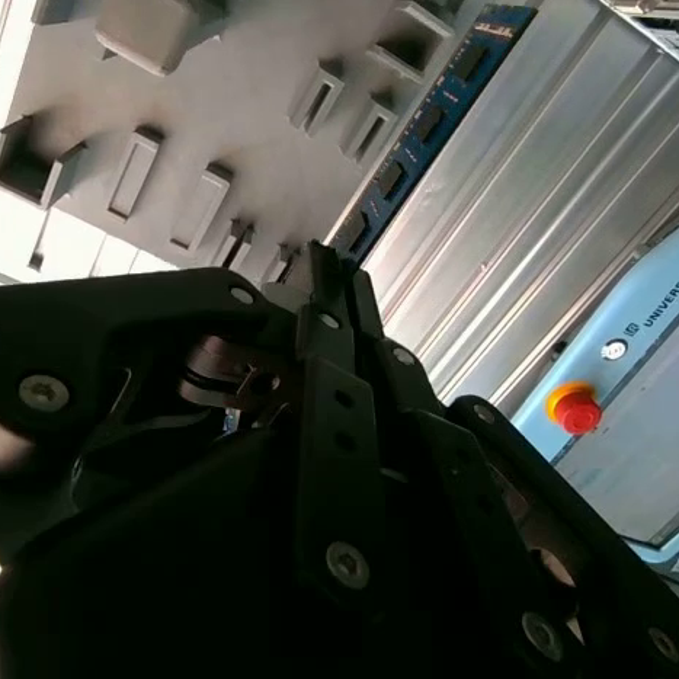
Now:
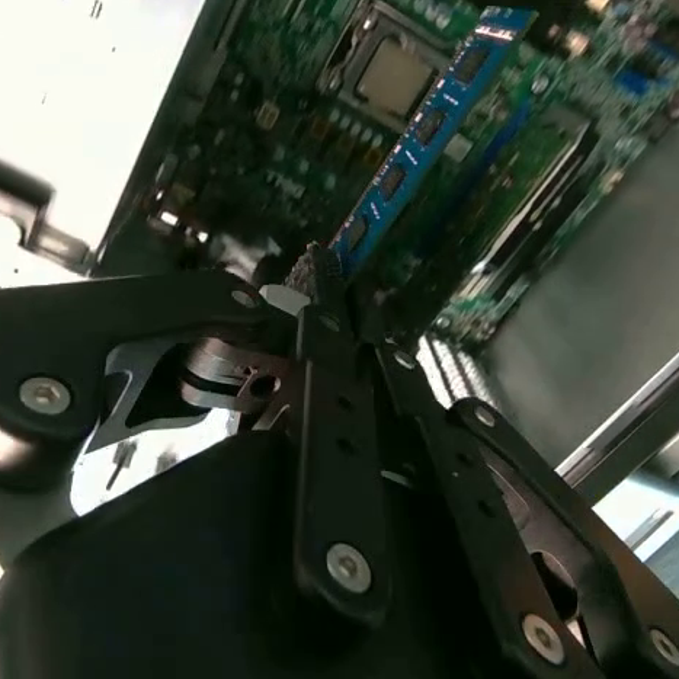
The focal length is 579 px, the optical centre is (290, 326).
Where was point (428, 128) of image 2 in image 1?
moved
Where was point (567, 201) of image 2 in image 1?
out of view
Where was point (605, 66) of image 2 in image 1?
out of view
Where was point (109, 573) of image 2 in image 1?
on the gripper
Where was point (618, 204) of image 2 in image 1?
out of view
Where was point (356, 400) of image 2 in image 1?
on the gripper
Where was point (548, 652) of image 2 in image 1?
on the gripper
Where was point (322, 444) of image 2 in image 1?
on the gripper
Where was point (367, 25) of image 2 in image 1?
out of view
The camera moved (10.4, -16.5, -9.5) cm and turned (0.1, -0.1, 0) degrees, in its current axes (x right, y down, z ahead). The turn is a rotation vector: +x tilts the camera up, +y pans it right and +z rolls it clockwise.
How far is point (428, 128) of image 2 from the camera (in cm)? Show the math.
In image 1: it moved, so can't triangulate
Depth ≈ 15.8 cm
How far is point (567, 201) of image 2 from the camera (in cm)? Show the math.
In image 1: out of view, so can't triangulate
Depth ≈ 35.9 cm
